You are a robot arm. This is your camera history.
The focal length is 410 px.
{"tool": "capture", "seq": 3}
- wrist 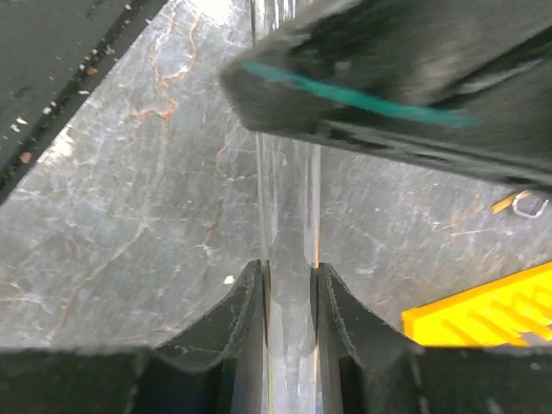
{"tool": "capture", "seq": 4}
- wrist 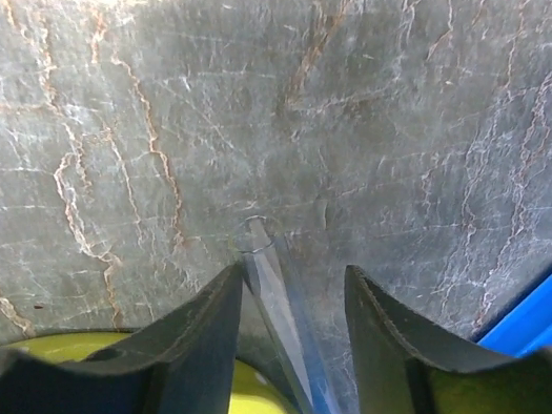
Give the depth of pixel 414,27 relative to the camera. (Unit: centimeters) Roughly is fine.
11 cm.
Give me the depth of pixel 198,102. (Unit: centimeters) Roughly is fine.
11 cm.
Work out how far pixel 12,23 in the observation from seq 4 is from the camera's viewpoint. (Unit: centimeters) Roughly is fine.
10 cm.
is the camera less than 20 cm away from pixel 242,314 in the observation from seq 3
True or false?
True.
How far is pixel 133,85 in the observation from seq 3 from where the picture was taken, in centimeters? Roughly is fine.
26 cm.
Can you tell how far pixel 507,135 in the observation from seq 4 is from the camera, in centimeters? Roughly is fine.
13 cm.
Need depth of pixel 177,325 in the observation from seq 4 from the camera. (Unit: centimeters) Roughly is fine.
9 cm.
